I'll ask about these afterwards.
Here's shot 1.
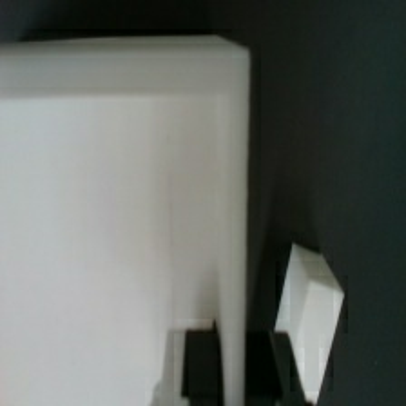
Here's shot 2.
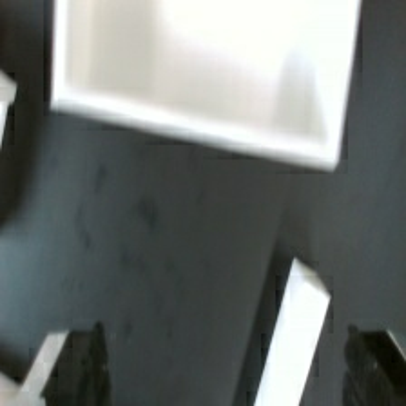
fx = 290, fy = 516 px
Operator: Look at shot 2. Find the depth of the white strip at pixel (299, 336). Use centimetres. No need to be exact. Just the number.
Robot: 23
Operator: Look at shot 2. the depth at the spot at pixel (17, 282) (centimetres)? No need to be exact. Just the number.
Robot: 25
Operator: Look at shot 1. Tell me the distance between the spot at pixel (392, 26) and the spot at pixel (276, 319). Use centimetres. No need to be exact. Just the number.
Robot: 12
